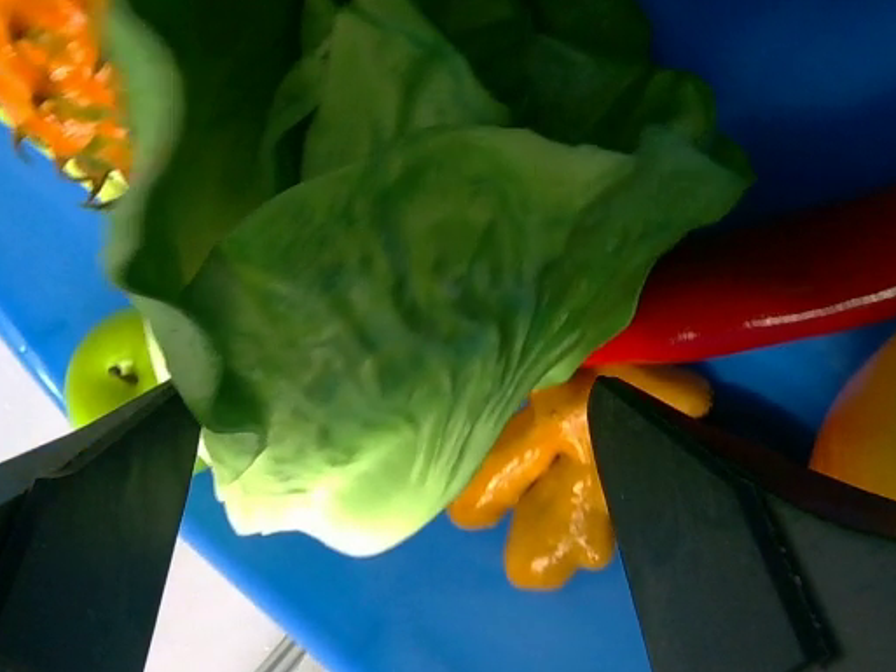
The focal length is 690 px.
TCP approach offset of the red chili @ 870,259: 0.3 inches
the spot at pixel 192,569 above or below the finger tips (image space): Below
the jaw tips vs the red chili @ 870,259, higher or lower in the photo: Lower
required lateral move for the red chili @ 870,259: Right
